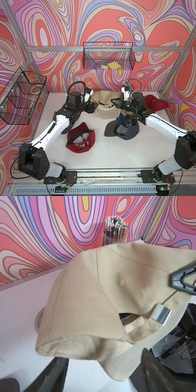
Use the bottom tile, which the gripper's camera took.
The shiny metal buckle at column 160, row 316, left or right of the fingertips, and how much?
right by 0.075 m
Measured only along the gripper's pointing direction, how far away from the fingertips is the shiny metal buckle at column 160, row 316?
approximately 0.051 m
